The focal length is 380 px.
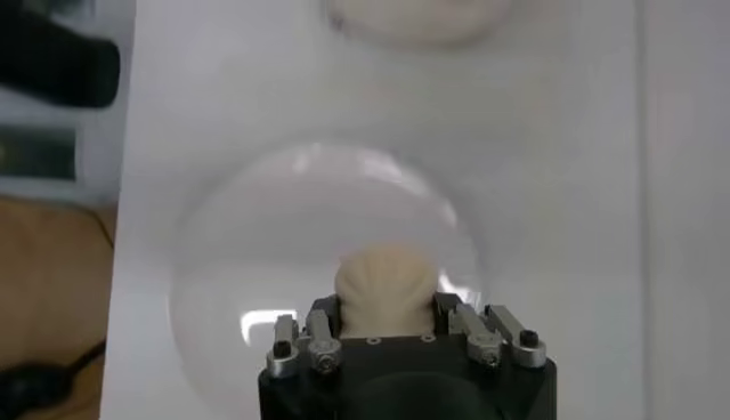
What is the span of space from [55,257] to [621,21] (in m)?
1.372

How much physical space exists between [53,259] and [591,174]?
4.281ft

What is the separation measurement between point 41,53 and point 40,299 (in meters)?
0.672

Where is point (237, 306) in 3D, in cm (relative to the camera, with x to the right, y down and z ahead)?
(-13.6, 9.5, 38.9)

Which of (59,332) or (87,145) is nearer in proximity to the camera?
(87,145)

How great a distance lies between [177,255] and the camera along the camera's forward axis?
0.380 m

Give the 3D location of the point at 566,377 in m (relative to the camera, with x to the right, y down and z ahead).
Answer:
(0.227, 0.187, 0.433)

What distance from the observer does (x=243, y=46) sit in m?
0.417

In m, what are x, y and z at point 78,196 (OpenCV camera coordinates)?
(-0.677, -0.041, 0.871)

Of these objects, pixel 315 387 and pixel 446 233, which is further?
pixel 446 233

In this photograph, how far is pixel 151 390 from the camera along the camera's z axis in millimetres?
377

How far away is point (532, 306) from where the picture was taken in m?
0.434

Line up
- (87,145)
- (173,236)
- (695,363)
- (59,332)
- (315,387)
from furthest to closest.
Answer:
1. (59,332)
2. (87,145)
3. (695,363)
4. (173,236)
5. (315,387)

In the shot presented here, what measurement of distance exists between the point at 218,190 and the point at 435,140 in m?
0.242

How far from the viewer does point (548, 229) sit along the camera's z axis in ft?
1.447

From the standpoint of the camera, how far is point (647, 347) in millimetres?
443

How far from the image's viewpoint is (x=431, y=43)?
442mm

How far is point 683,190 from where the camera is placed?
452 mm

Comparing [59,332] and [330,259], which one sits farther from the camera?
[59,332]

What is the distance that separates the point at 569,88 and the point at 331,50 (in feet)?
0.949

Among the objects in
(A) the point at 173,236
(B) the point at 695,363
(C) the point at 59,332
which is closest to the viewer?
(A) the point at 173,236

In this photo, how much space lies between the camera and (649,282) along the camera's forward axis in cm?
44.6

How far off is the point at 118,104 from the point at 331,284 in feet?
2.577
